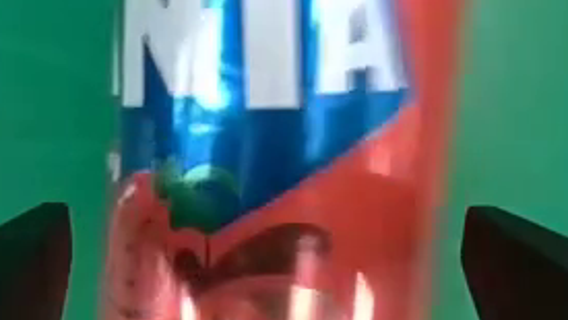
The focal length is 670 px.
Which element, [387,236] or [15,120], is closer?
[387,236]

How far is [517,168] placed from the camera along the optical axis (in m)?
0.14

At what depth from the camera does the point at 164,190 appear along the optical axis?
0.09 m

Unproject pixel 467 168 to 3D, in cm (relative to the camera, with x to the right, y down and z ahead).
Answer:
(3.7, 0.1, 14.2)

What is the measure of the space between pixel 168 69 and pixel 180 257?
0.03 metres

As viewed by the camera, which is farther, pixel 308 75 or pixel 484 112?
pixel 484 112

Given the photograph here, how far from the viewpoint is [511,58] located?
0.14m

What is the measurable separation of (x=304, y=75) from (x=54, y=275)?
4.6 centimetres

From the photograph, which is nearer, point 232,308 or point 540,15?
point 232,308

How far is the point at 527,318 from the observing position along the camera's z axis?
94mm

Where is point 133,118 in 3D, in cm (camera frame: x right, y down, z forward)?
(-2.1, -0.6, 9.0)

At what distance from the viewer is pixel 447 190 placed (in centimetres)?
14.3

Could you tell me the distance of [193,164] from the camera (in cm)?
8.6

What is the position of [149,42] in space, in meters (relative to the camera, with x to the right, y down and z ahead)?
(-0.018, -0.016, 0.086)

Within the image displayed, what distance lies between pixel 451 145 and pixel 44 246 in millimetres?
86

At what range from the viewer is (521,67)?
0.460 ft

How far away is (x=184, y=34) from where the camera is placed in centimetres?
8.4

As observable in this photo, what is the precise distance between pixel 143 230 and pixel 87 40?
0.06m

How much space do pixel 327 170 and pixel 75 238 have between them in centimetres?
7.4

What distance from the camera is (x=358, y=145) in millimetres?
88
